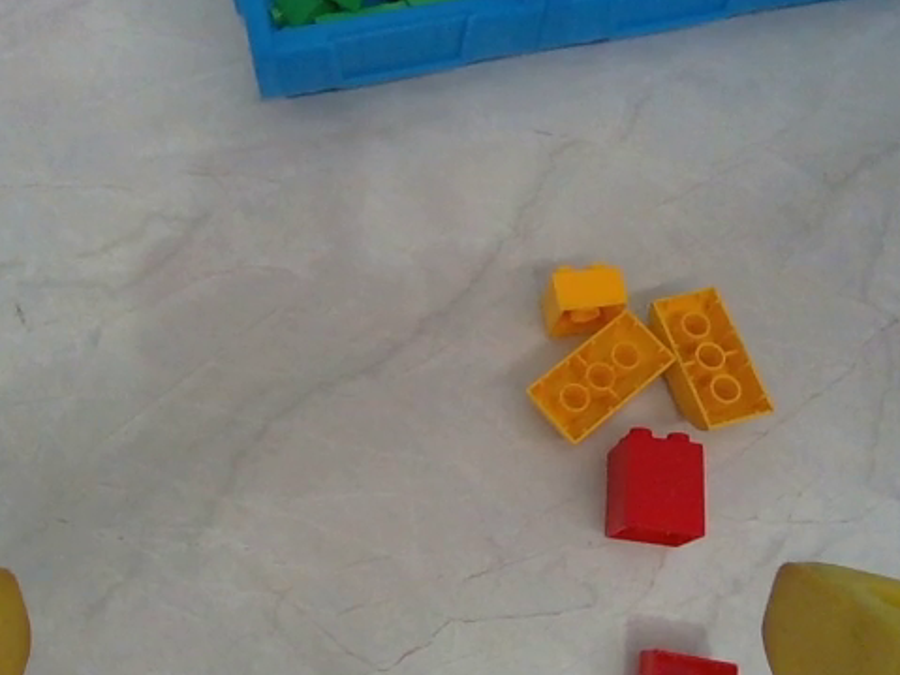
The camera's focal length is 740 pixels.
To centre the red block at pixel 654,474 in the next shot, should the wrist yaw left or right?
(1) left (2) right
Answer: 2
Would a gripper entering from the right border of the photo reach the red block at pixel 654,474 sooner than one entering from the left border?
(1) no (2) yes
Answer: 2
